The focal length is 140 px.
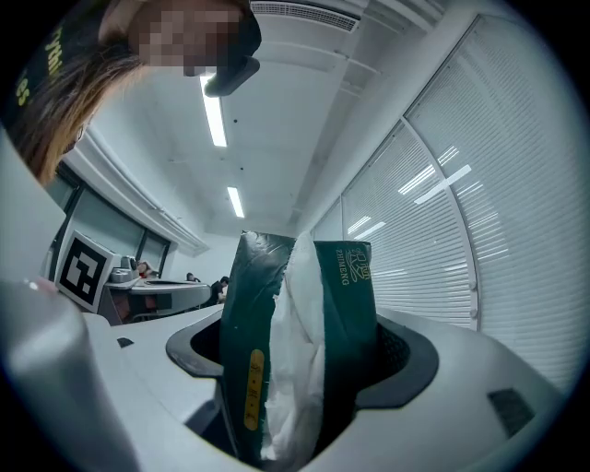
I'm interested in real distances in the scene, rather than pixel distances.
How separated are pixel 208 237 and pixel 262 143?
10.976 feet

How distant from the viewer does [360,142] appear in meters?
1.336

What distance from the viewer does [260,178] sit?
295.1 centimetres

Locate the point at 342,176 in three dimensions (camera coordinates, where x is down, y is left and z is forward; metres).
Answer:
(-0.829, -0.628, 1.756)

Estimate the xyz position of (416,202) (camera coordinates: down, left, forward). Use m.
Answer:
(-0.207, -0.705, 0.659)

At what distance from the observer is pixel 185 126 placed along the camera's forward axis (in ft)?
5.332

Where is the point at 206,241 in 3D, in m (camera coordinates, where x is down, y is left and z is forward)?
(0.145, 2.858, 3.971)

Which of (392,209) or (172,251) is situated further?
(172,251)

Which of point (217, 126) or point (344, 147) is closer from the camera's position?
point (217, 126)

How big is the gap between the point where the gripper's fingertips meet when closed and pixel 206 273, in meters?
4.607

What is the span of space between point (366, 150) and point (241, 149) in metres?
2.167

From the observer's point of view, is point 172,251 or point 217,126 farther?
point 172,251

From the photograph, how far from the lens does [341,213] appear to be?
1.605 m

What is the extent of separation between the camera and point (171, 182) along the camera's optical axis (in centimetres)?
222.9

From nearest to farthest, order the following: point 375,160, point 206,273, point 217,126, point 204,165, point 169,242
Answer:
point 375,160
point 217,126
point 204,165
point 169,242
point 206,273

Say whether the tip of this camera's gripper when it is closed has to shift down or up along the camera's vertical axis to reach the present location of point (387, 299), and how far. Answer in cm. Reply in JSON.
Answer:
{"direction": "down", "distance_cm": 33.8}

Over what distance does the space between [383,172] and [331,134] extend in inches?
62.30

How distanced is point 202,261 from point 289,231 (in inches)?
117.39

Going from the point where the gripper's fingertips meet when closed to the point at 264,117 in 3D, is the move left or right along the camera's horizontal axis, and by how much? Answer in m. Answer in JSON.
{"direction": "left", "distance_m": 0.480}

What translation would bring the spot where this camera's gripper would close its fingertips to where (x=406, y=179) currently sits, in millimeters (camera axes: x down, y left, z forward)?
(-438, -732, 636)

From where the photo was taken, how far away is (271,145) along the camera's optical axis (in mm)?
2175

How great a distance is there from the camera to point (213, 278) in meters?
3.718

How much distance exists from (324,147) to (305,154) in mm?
381

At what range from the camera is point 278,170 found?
8.880 feet

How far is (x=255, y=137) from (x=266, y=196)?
166.1 cm

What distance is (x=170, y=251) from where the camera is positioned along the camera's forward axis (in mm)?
2846

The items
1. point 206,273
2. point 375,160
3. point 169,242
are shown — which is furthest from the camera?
point 206,273
